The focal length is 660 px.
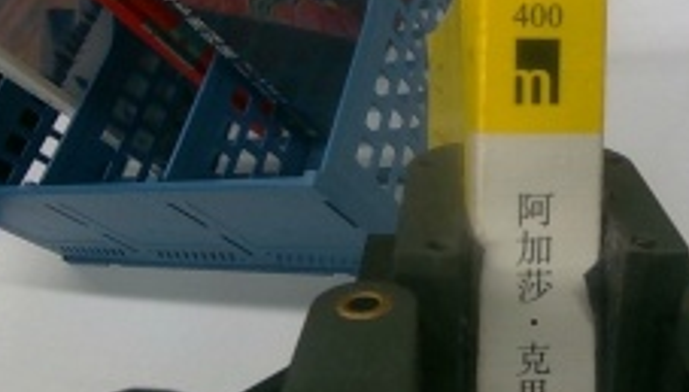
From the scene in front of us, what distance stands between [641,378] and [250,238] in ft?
0.85

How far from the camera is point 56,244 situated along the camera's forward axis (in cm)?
42.4

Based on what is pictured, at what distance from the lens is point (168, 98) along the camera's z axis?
409mm

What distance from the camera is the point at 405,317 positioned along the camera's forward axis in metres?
0.07

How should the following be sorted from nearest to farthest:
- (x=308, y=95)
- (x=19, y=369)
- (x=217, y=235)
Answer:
(x=217, y=235) → (x=308, y=95) → (x=19, y=369)

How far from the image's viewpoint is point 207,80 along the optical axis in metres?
0.32

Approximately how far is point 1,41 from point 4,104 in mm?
84

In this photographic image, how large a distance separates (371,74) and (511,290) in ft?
0.69

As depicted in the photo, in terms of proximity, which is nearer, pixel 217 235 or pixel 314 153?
pixel 217 235

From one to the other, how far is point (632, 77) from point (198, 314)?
25.9 centimetres

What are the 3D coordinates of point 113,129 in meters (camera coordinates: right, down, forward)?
(-0.122, -0.037, 0.379)

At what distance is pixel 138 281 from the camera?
41.4 cm

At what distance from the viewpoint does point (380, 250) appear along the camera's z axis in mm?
90

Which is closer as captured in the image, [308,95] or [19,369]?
[308,95]

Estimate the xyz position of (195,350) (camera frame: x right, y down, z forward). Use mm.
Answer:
(-75, 80, 368)

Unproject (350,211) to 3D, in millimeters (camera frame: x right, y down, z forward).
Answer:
(4, 6, 270)

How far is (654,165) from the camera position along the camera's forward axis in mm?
279

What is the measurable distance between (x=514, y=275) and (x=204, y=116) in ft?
0.84

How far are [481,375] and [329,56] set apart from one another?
29.5cm

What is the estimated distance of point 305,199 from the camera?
262 millimetres

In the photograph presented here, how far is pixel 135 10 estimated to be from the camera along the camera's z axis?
1.061 feet

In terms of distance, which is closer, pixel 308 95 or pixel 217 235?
pixel 217 235

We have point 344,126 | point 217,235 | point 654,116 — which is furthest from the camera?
point 217,235
